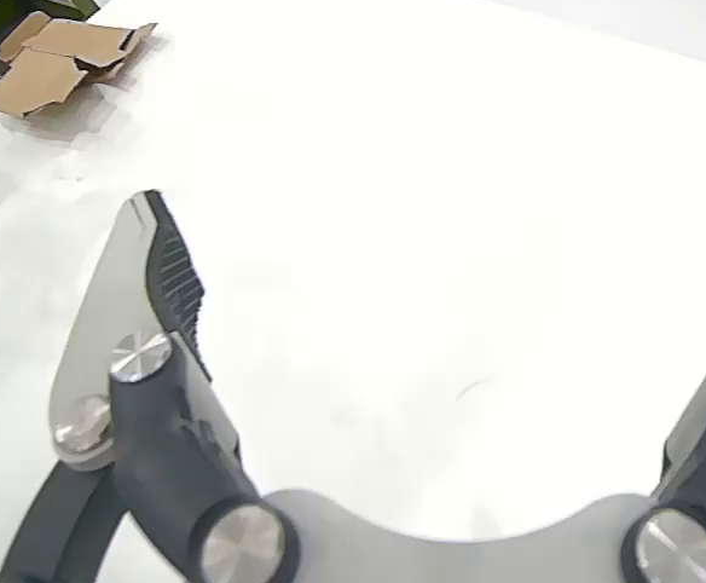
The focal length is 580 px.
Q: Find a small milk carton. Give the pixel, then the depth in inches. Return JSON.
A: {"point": null, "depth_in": null}
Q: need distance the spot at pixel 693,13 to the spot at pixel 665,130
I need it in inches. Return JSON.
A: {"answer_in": 37.0}
